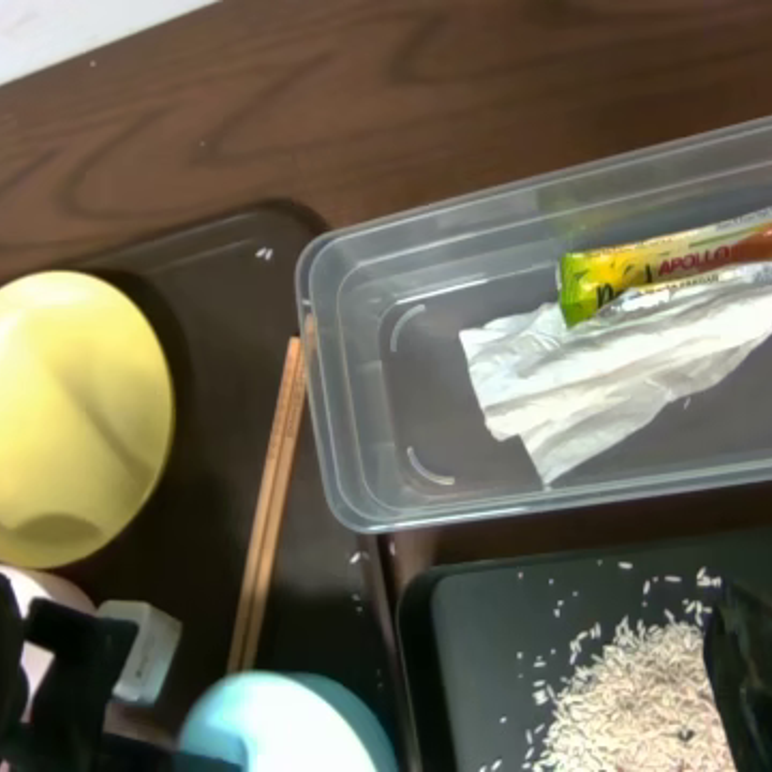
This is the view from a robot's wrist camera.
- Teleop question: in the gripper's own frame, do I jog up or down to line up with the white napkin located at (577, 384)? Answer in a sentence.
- It's down in the gripper's frame.
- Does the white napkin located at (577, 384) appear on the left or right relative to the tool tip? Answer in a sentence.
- I'd say right.
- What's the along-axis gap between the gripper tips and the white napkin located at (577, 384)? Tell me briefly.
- Approx. 243 millimetres.
